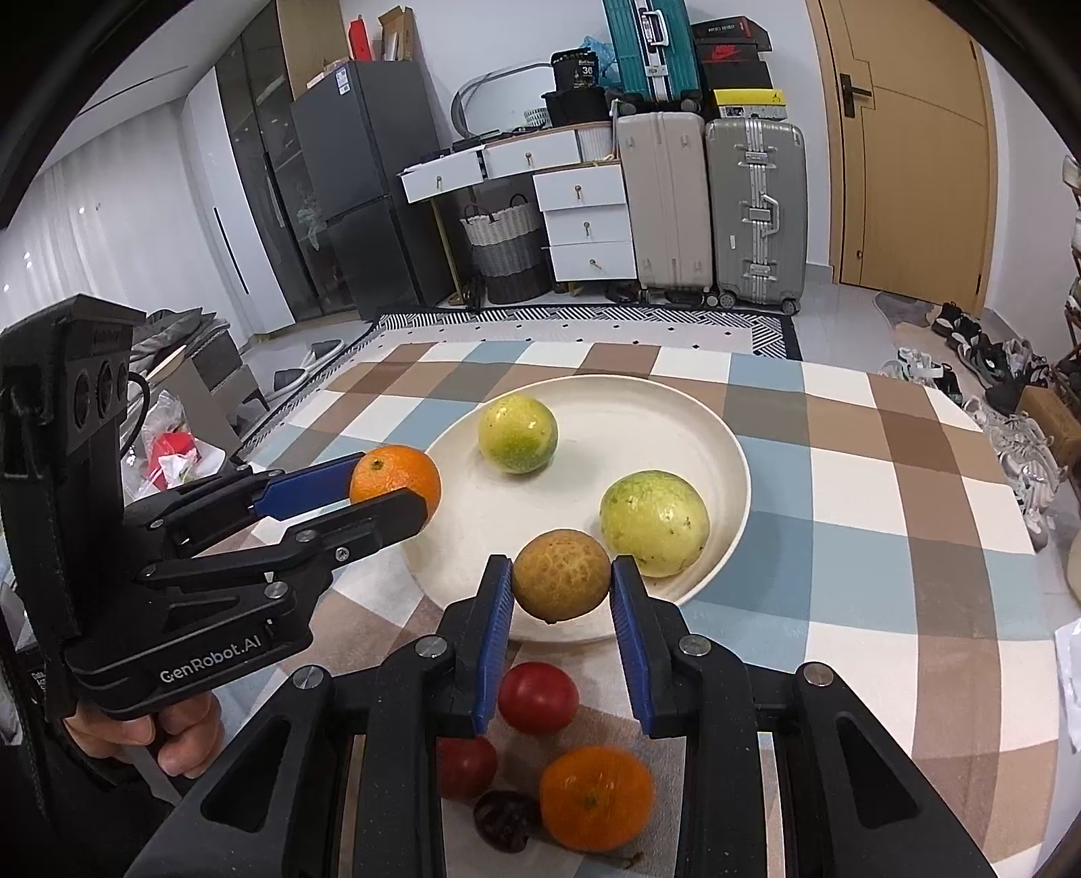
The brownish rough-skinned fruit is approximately 27mm in width.
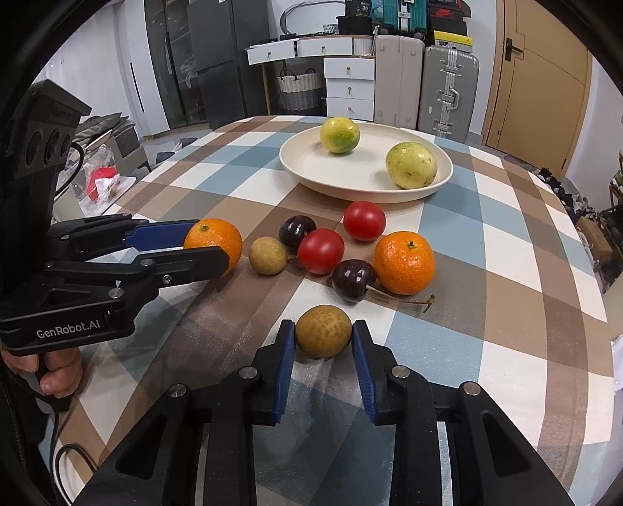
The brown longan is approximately 28mm in width.
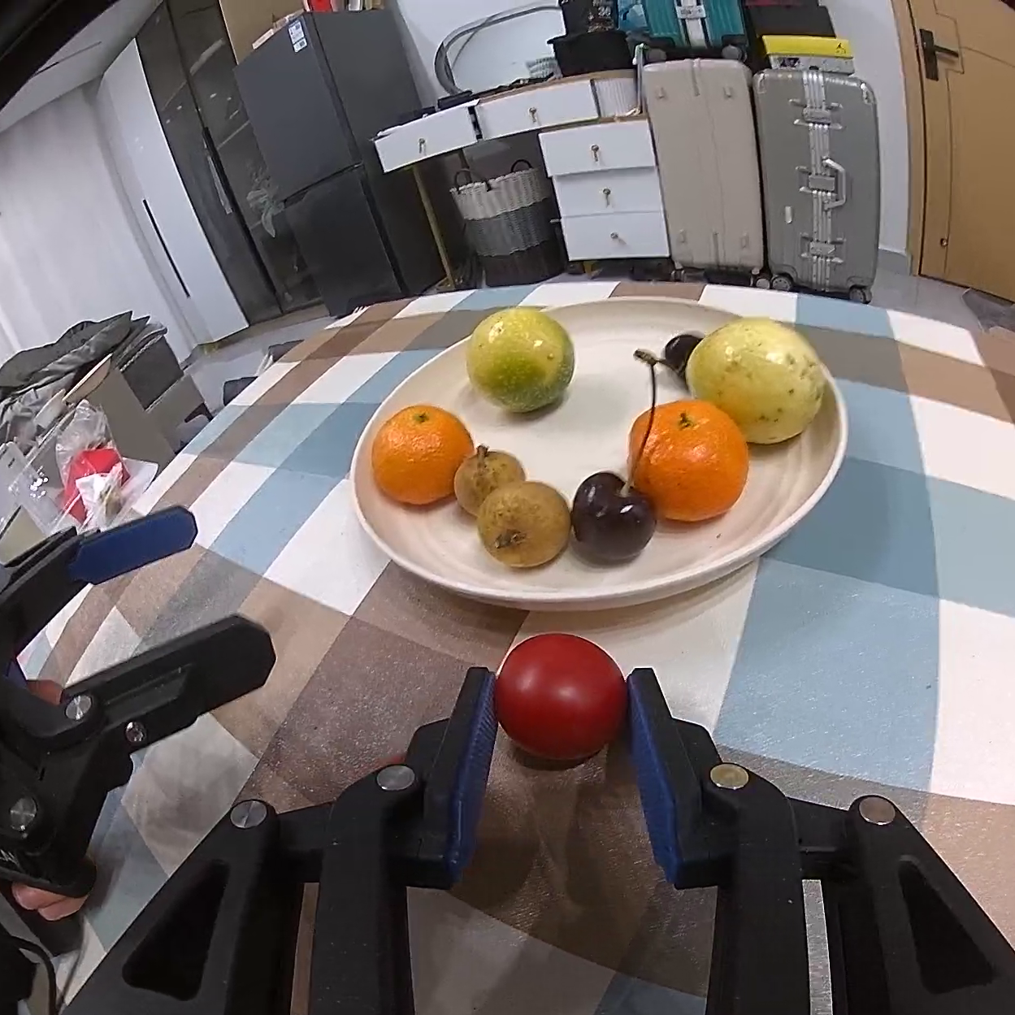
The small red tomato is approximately 31mm in width.
